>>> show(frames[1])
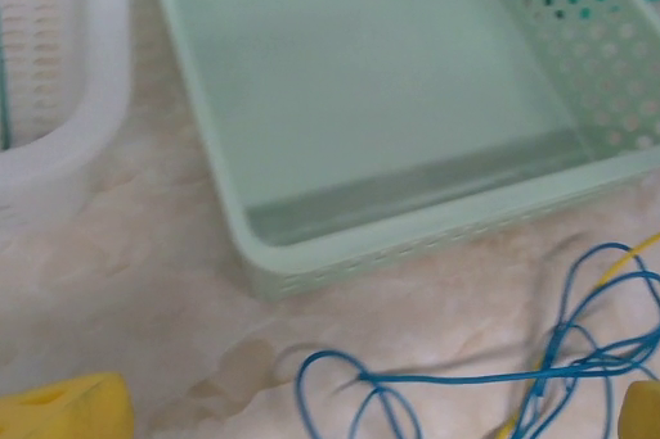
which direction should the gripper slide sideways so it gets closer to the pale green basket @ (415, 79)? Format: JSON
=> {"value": "right"}
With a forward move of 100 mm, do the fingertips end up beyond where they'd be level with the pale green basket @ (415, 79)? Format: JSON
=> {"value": false}
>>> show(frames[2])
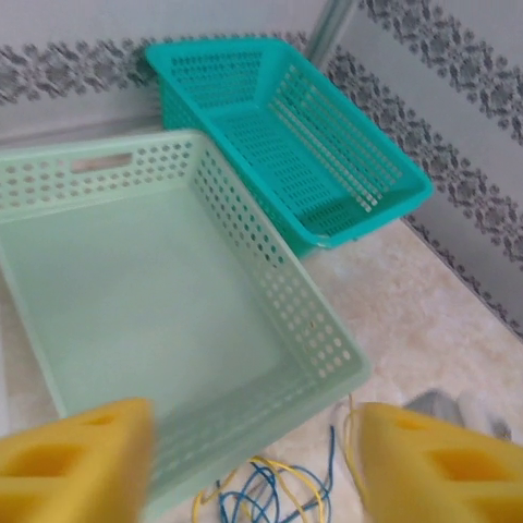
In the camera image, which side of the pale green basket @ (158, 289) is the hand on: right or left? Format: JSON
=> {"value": "right"}
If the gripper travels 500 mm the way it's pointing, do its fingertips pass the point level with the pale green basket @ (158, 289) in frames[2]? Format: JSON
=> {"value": true}
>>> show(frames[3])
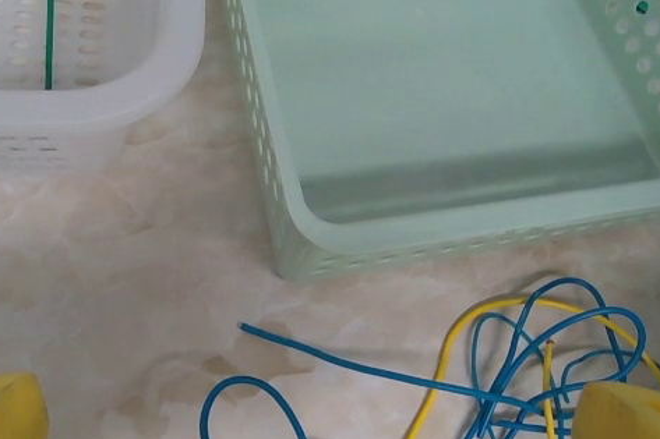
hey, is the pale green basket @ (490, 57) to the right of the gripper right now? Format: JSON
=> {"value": true}
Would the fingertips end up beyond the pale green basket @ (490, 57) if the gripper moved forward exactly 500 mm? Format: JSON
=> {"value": true}
